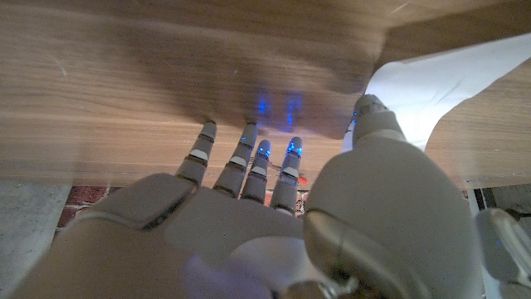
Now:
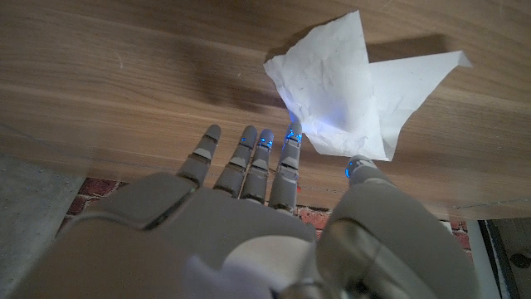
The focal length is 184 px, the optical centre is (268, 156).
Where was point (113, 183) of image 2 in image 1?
[103, 189]
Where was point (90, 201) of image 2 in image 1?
[80, 210]
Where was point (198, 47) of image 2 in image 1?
[171, 37]
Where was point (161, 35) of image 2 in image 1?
[108, 22]
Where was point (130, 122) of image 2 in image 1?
[102, 135]
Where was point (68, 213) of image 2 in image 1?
[59, 225]
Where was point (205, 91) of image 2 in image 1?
[190, 95]
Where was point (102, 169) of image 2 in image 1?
[87, 178]
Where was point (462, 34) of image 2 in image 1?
out of view
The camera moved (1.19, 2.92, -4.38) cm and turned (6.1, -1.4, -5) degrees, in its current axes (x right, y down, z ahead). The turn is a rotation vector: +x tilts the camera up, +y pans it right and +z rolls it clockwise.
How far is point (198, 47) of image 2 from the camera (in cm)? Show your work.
Same point in image 1: (171, 37)
Lens distortion: small, but non-square pixels can throw off triangulation
Estimated depth ≈ 14.8 cm
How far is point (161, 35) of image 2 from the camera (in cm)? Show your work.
Same point in image 1: (108, 22)
Lens distortion: small, but non-square pixels can throw off triangulation
Estimated depth ≈ 14.0 cm
